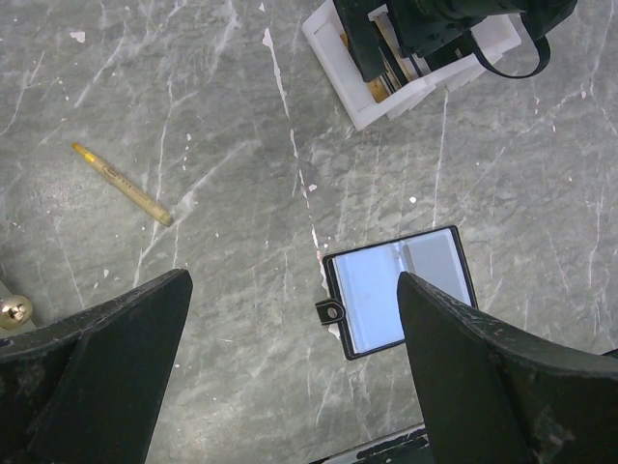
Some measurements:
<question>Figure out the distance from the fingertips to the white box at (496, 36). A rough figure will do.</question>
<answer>14 inches</answer>
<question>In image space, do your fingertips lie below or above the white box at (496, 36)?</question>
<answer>below</answer>
